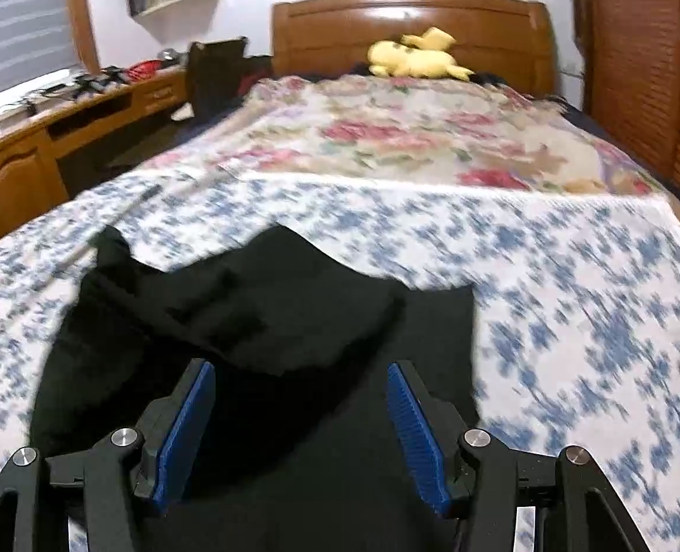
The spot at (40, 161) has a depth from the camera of 95.3 cm.
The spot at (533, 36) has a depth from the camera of 124.4 cm.
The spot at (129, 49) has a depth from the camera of 162.3 cm.
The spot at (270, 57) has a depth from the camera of 160.4 cm.
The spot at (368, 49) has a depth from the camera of 146.2 cm.
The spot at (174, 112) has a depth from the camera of 160.7 cm.
